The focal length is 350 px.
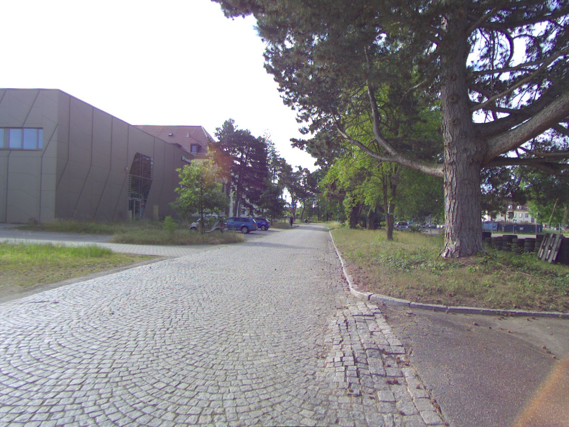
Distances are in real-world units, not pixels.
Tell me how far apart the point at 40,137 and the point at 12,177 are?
3.72 m

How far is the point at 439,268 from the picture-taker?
7.95 m

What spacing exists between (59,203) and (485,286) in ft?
98.8

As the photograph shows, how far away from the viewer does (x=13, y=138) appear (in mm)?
28590

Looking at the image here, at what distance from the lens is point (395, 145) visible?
53.0ft

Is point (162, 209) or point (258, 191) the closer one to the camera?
point (162, 209)

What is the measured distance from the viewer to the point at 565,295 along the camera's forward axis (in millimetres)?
6152

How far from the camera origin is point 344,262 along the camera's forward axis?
1114 cm

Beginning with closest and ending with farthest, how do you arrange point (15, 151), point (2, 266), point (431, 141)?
point (2, 266) < point (431, 141) < point (15, 151)

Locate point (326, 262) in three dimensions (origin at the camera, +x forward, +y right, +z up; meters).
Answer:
(12.03, 1.47, -1.61)

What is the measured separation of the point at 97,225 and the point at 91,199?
431 inches

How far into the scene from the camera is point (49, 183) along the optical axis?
27.2 metres

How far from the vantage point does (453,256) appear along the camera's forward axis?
8945mm

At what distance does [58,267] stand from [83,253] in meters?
2.85

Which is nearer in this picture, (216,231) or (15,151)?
(216,231)

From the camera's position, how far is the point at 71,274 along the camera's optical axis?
27.5ft

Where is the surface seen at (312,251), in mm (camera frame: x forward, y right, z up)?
(15213, 1214, -1603)

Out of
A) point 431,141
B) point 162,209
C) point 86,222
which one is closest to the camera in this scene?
point 431,141

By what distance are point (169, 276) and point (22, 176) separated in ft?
85.0

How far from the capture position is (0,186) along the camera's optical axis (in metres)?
27.4

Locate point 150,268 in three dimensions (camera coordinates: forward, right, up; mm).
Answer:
(9289, -3504, -1379)

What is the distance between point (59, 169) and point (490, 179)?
29.3 m
